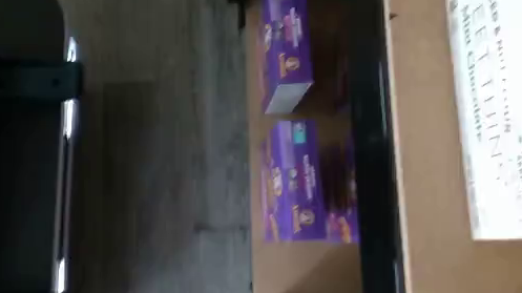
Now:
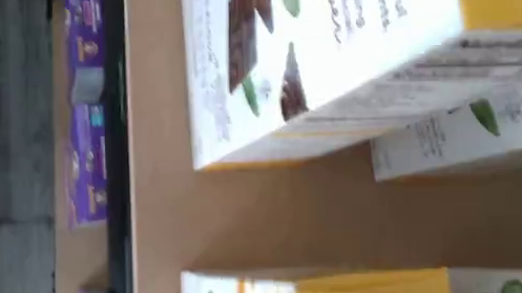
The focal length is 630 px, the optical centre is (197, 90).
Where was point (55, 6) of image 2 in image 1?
[249, 17]
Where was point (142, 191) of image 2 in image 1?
[417, 263]
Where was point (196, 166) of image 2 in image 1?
[477, 236]
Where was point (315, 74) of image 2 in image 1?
out of view
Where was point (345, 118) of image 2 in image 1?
out of view
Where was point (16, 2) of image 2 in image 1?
[210, 14]
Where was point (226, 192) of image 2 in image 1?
[511, 268]
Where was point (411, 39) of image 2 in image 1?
out of view
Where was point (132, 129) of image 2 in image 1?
[403, 195]
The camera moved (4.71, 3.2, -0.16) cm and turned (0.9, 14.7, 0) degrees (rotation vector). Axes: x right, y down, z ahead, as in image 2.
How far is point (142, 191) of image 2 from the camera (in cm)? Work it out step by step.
Match in image 1: (417, 263)
Lens distortion: small
Without the rotation = (417, 263) rotated by (-0.9, -14.7, 0) degrees = (248, 264)
Disparity in x = 248 - 142 = 106 px
Pixels from centre = 248 - 197 = 51 px
Depth = (focal length · move right - pixels from centre · move ahead) / disparity = (630 · 4.71 - 51 · (-0.16)) / 106 = (2967.3 - (-8.16)) / 106 = 2975.46 / 106 = 28.1 cm
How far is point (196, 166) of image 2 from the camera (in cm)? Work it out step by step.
Match in image 1: (477, 236)
Lens distortion: small
Without the rotation = (477, 236) rotated by (-0.9, -14.7, 0) degrees = (300, 235)
Disparity in x = 300 - 196 = 104 px
Pixels from centre = 300 - 197 = 103 px
Depth = (focal length · move right - pixels from centre · move ahead) / disparity = (630 · 4.71 - 103 · (-0.16)) / 104 = (2967.3 - (-16.48)) / 104 = 2983.78 / 104 = 28.7 cm
